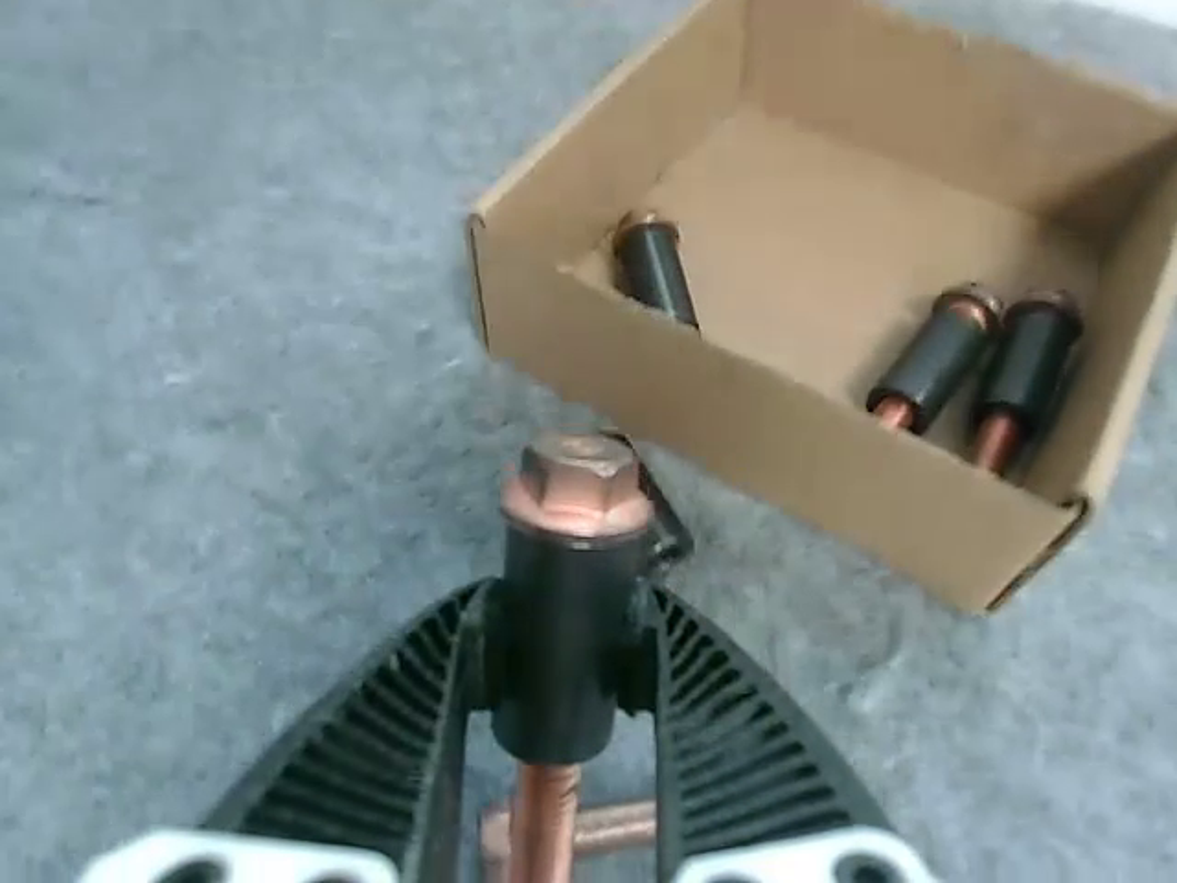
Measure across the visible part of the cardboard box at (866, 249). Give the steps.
Physical size ≈ 15.1 cm
Endpoints: (586, 101), (1140, 394)
Size in pixels = √((1140 − 586)² + (394 − 101)²) = 627 px
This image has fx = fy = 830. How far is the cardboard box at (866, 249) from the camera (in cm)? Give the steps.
Distance from the camera = focal length × physical size ÷ size in pixels = 830 × 15.1 ÷ 627 = 20.0 cm
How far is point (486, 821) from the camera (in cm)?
16.3
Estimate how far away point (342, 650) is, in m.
0.189
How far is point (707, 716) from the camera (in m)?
0.095
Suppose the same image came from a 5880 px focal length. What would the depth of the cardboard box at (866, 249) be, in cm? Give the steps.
Distance from the camera = focal length × physical size ÷ size in pixels = 5880 × 15.1 ÷ 627 = 141.6 cm
